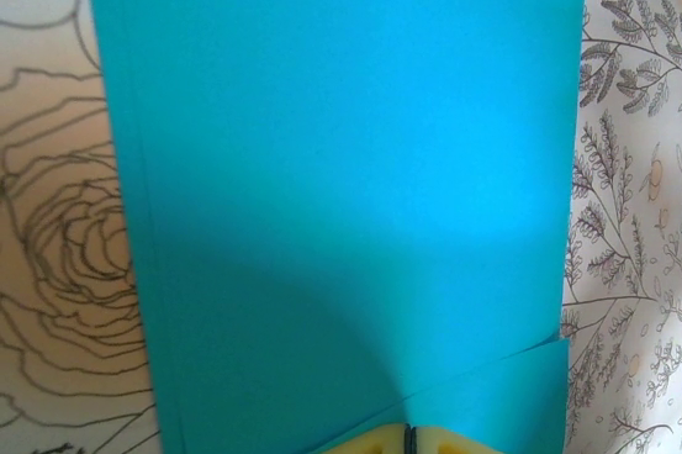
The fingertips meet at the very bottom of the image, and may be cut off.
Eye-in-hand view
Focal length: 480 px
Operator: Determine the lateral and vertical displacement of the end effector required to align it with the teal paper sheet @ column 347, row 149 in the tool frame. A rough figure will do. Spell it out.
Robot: left zero inches, then up two inches
